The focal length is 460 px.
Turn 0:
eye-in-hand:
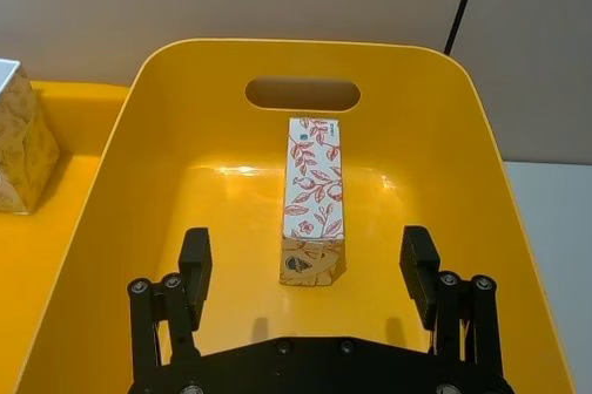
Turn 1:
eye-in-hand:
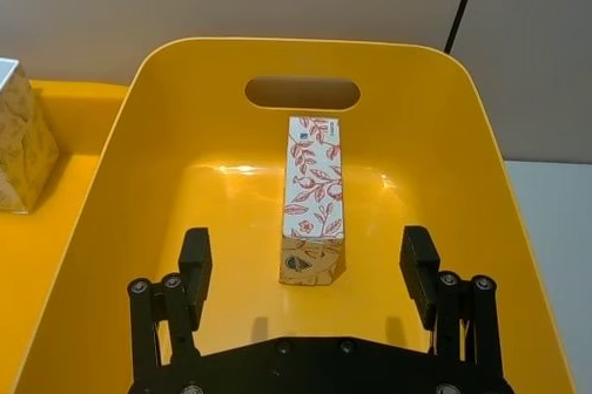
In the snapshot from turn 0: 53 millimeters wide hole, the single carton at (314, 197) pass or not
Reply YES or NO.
YES
